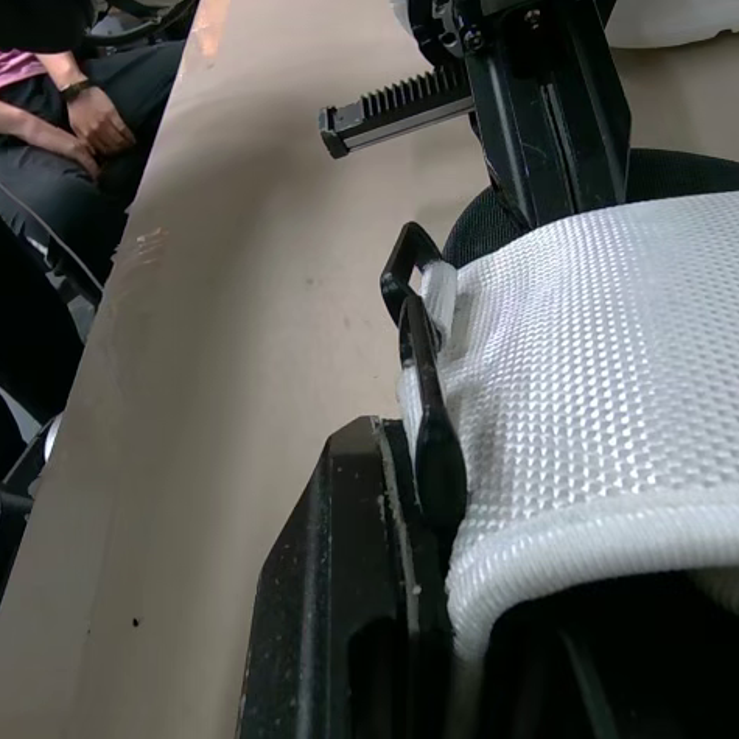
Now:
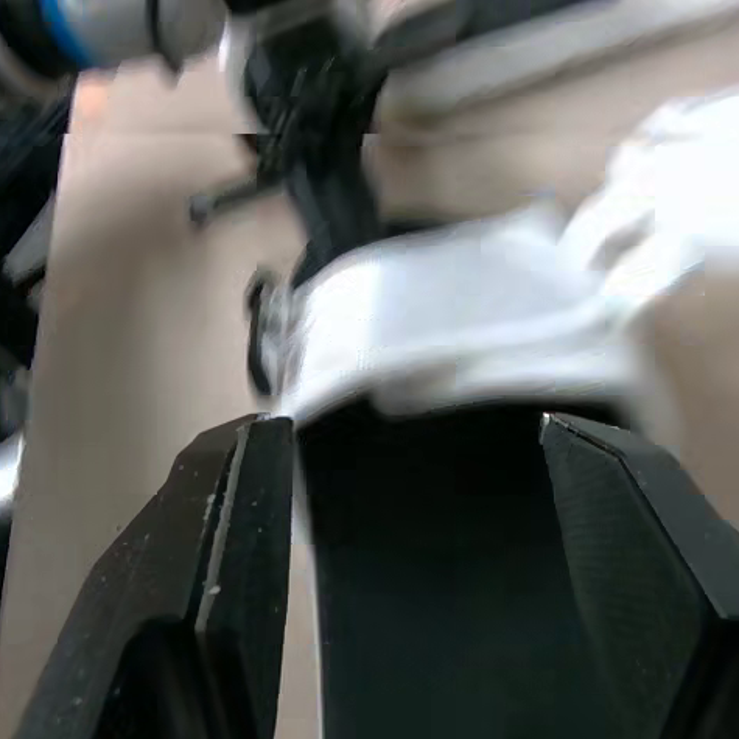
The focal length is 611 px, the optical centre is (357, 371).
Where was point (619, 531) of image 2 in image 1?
on the gripper
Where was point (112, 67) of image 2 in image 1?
out of view
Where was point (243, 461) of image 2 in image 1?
on the gripper
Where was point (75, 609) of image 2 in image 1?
on the gripper
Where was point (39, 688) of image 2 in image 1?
on the gripper
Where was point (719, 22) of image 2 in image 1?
out of view
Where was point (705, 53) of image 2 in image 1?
out of view
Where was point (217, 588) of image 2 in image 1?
on the gripper
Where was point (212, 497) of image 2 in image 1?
on the gripper
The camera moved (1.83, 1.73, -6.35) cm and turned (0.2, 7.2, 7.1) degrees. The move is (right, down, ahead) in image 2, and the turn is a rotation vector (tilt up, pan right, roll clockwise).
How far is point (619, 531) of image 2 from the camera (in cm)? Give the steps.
Same point in image 1: it moves with the camera, so can't triangulate
Estimated depth ≈ 7.5 cm
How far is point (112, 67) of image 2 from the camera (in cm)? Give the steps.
Same point in image 1: out of view, so can't triangulate
Estimated depth ≈ 32.2 cm
